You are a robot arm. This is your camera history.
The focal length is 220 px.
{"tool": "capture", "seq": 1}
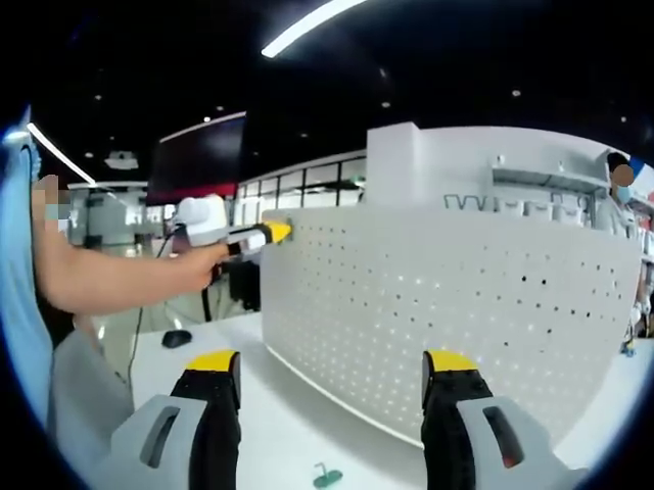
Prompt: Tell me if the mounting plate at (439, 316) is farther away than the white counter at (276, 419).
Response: Nope.

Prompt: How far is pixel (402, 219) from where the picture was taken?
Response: Approximately 26.3 centimeters.

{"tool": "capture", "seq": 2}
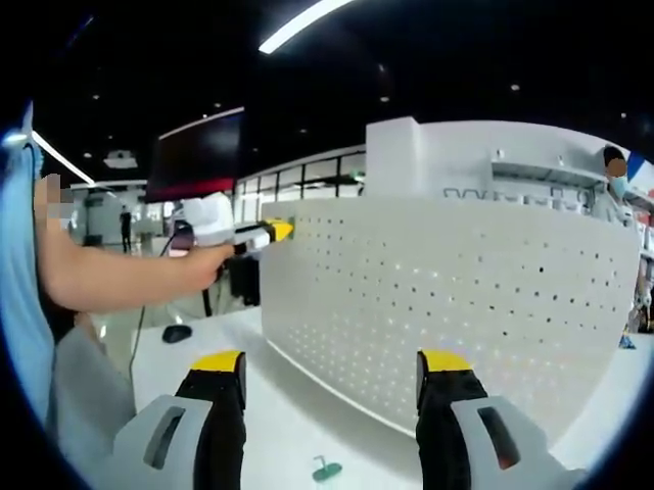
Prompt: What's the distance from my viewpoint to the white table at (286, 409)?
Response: Approximately 31.5 centimeters.

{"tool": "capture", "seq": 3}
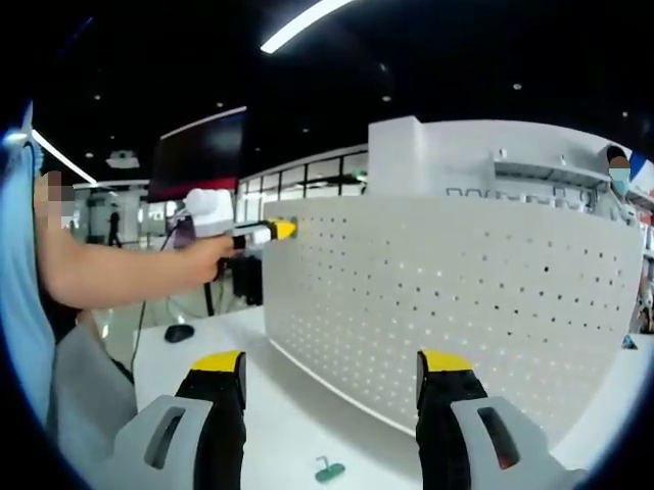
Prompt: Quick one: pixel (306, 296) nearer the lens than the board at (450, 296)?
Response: Nope.

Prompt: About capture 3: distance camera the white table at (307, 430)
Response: Approximately 26.9 centimeters.

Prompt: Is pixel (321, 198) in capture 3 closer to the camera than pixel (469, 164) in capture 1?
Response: Yep.

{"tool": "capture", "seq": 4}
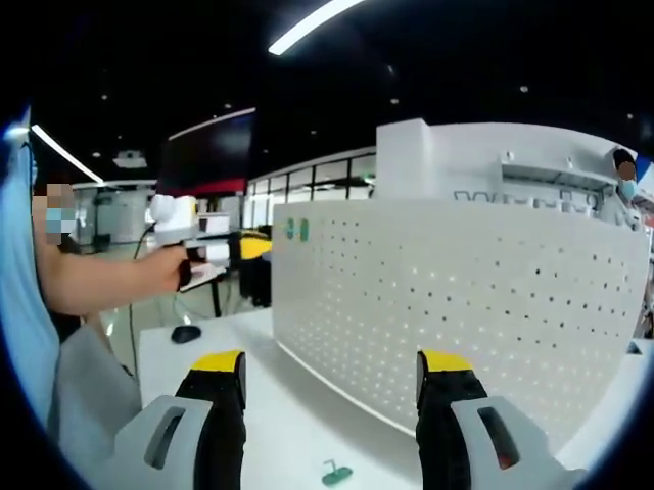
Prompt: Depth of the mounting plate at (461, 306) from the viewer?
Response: Approximately 21.7 centimeters.

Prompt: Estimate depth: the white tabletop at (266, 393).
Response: Approximately 35.3 centimeters.

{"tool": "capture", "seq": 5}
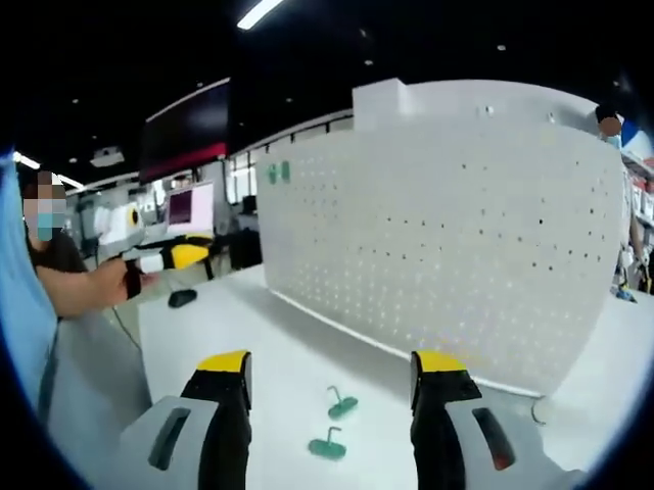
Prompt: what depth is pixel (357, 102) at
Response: Approximately 250.7 centimeters.

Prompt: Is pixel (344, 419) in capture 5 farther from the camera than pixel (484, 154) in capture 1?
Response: Nope.

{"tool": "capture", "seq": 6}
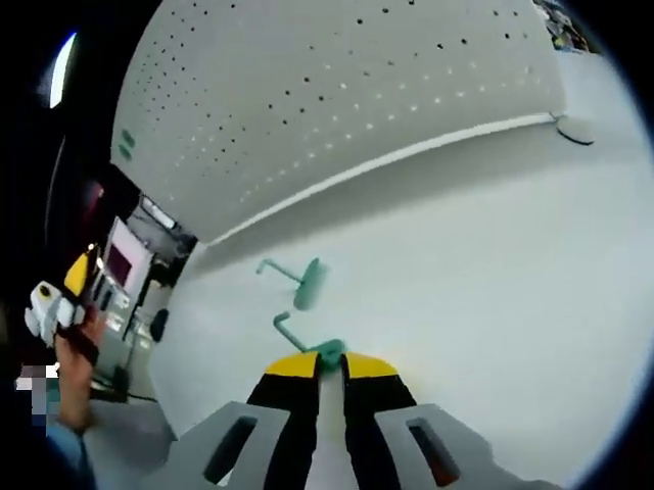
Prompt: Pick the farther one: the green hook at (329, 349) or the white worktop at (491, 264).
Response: The green hook.

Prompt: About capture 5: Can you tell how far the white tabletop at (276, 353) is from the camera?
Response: Approximately 35.3 centimeters.

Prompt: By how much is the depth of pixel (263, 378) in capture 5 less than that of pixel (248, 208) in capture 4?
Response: 485.8 centimeters.

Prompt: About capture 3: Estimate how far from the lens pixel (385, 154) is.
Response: Approximately 263.0 centimeters.

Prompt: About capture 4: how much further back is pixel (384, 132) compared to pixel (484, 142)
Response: Approximately 82.5 centimeters.

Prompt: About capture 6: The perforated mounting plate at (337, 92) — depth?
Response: Approximately 16.9 centimeters.

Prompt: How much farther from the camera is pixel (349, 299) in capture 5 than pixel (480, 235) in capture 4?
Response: 18.9 centimeters.

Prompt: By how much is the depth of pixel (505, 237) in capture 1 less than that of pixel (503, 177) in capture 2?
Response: 153.5 centimeters.

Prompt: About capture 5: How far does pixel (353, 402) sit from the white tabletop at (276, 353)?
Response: Approximately 17.1 centimeters.

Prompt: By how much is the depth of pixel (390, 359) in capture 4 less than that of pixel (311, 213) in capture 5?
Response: 11.0 centimeters.

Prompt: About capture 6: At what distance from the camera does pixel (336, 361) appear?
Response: Approximately 11.9 centimeters.

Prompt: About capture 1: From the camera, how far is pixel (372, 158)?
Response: Approximately 276.9 centimeters.

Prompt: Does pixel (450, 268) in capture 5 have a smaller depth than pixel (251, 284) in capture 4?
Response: Yep.

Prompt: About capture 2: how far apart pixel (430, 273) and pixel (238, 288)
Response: Approximately 294.4 centimeters.

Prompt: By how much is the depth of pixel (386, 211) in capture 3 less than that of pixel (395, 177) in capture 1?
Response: 227.0 centimeters.

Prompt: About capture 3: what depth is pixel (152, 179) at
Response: Approximately 75.1 centimeters.

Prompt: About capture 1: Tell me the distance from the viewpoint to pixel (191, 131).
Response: Approximately 67.4 centimeters.

